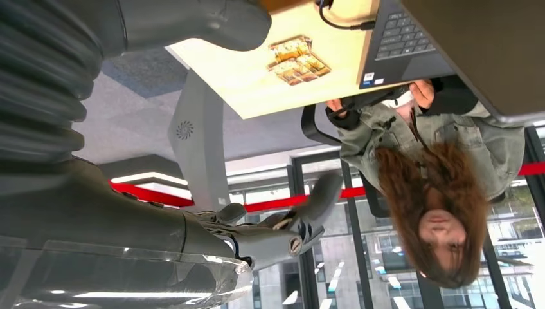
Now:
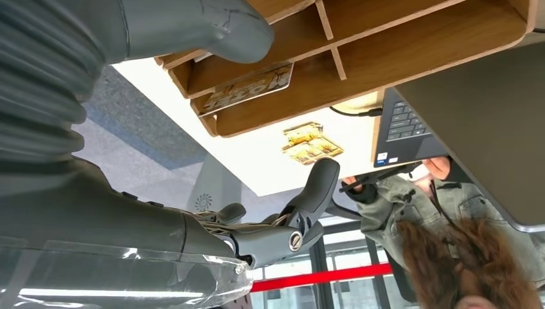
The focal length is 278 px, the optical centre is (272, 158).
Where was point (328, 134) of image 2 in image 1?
[316, 50]
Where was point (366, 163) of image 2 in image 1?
[352, 85]
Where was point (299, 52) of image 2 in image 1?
out of view
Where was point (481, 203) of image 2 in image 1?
[455, 129]
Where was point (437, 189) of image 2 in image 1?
[417, 116]
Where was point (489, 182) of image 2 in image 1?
[480, 81]
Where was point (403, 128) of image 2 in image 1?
[393, 45]
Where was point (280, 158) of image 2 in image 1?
[266, 77]
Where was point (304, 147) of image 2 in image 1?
[292, 64]
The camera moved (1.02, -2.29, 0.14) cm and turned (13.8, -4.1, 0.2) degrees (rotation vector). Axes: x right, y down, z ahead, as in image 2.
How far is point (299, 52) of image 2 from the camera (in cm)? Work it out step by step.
Match in image 1: out of view, so can't triangulate
Estimated depth: about 16.4 cm
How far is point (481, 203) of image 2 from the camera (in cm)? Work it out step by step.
Match in image 1: (455, 129)
Lens distortion: small
With the camera's turn undone = (455, 129) rotated by (-13.8, 4.1, -0.2) degrees = (486, 196)
Disparity in y = 196 - 203 = -7 px, too small to triangulate
Estimated depth: about 71.6 cm
